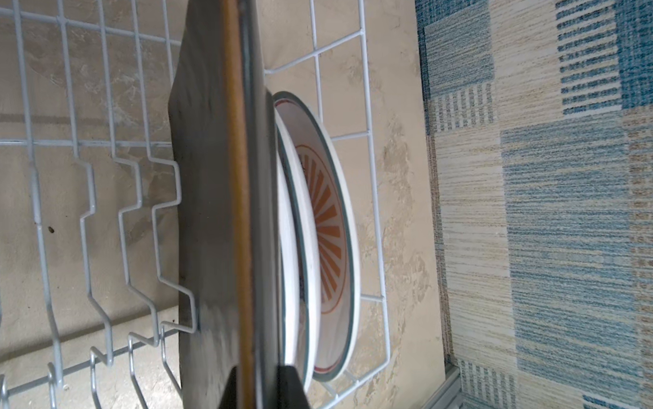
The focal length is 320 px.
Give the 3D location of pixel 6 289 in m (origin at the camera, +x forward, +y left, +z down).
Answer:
(0.183, 0.217, 0.055)

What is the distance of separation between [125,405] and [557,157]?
661 mm

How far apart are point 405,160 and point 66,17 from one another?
498 millimetres

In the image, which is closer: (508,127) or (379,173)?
(379,173)

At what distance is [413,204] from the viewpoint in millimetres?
602

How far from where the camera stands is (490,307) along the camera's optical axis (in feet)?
2.214

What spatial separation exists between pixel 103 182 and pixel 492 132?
625 millimetres

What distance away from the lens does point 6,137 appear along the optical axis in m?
0.183

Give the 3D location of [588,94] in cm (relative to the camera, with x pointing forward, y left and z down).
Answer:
(55.1, -37.3, -15.0)

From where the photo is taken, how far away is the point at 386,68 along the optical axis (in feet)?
1.798

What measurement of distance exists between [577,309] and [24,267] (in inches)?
28.59

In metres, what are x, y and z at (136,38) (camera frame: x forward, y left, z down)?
(0.248, 0.163, -0.133)

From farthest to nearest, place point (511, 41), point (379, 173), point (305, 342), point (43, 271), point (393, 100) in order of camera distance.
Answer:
point (511, 41) > point (393, 100) > point (379, 173) > point (43, 271) > point (305, 342)

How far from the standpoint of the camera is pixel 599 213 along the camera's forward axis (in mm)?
560

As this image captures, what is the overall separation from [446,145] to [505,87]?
12.7 centimetres

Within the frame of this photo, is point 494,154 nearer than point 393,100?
No

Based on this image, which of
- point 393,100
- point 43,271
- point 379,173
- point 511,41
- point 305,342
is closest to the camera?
point 305,342

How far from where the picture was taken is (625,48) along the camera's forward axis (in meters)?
0.521

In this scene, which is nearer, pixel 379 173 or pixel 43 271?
pixel 43 271

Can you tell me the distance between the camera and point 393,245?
1.813 ft

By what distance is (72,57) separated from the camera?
0.700ft

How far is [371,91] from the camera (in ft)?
1.689

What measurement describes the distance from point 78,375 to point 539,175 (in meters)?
0.673
